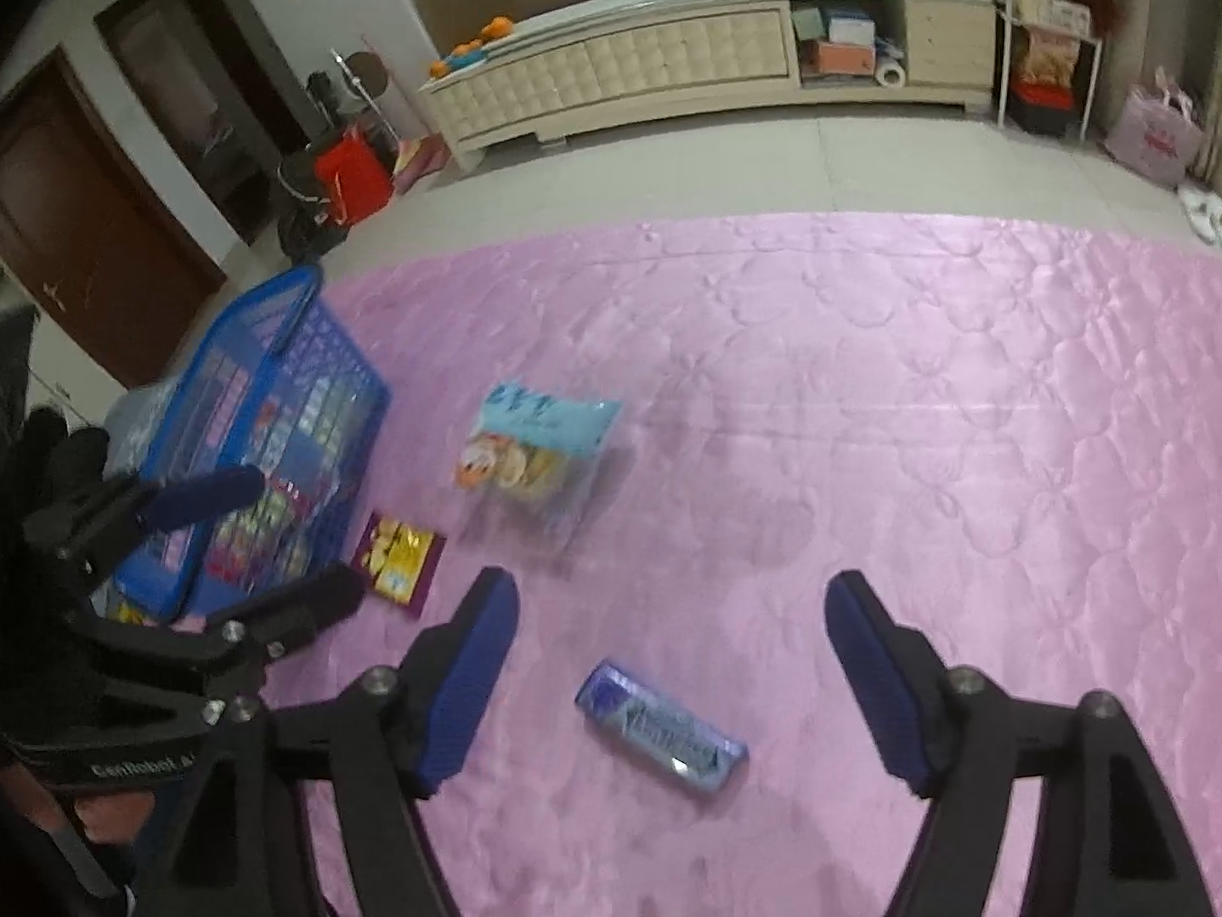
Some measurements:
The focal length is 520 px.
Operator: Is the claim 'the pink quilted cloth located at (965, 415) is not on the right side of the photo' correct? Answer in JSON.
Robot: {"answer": "no"}
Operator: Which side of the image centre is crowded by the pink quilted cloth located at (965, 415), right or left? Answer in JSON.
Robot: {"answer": "right"}
